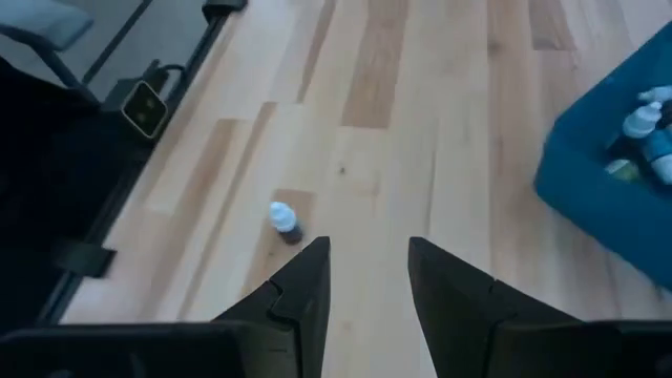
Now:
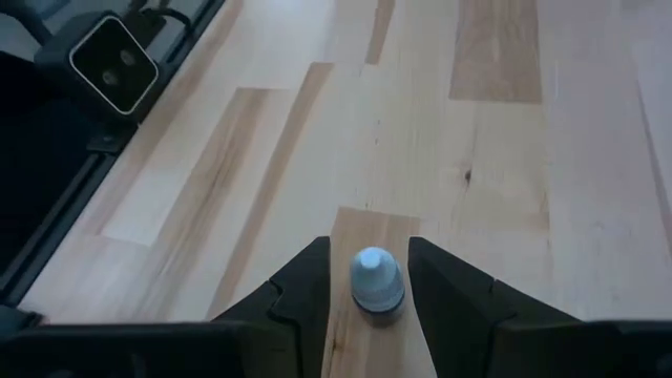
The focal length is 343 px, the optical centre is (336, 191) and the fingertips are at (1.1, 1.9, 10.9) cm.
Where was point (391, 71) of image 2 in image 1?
[309, 108]
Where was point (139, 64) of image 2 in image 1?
[156, 106]
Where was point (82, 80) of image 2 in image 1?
[127, 120]
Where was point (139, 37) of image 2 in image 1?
[155, 88]
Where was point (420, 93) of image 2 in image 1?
[324, 123]
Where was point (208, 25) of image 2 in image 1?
[197, 73]
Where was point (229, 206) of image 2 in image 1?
[215, 190]
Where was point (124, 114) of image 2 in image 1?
[150, 138]
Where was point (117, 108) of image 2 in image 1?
[145, 134]
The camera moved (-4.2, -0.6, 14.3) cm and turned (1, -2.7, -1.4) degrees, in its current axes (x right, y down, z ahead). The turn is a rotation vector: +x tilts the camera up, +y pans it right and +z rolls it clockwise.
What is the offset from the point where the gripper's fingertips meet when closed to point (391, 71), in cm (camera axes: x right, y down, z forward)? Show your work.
In image 1: (309, 108)
Lens distortion: small
With the camera's turn undone = (309, 108) rotated by (-1, 2.7, 1.4) degrees = (327, 114)
Disparity in x = 327 − 391 = -64 px
Pixels from centre = 327 − 336 = -9 px
Depth = (focal length × move right − pixels from centre × move ahead) ÷ disparity = (343 × (-4.2) − (-9) × 14.3) ÷ (-64) = (-1440.6 − (-128.7)) ÷ (-64) = -1311.9 ÷ (-64) = 20.5 cm
Right of the camera = (x − centre x) × depth ÷ focal length = (391 − 336) × 20.5 ÷ 343 = 3.3 cm
Down from the camera = (y − centre y) × depth ÷ focal length = (71 − 191) × 20.5 ÷ 343 = -7.2 cm
From the fingertips = (right, down, depth) − fingertips = (3.3, -7.2, 20.5) − (1.1, 1.9, 10.9) = (2.2, -9.1, 9.6) cm
Between the fingers? no
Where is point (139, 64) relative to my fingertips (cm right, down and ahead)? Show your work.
In image 1: (156, 106)
Lens distortion: small
With the camera's turn undone = (156, 106) rotated by (-1, 2.7, 1.4) degrees = (179, 110)
Disparity in y = 110 − 64 = 46 px
Pixels from centre = 110 − 191 = -81 px
Depth = (focal length × move down − pixels from centre × move ahead) ÷ disparity = (343 × (-0.6) − (-81) × 14.3) ÷ 46 = (-205.8 − (-1158.3)) ÷ 46 = 952.5 ÷ 46 = 20.7 cm
Right of the camera ≈ -12.1 cm
Down from the camera ≈ -7.8 cm
From the fingertips = (right, down, depth) − fingertips = (-12.1, -7.8, 20.7) − (1.1, 1.9, 10.9) = (-13.2, -9.7, 9.8) cm
Between the fingers? no
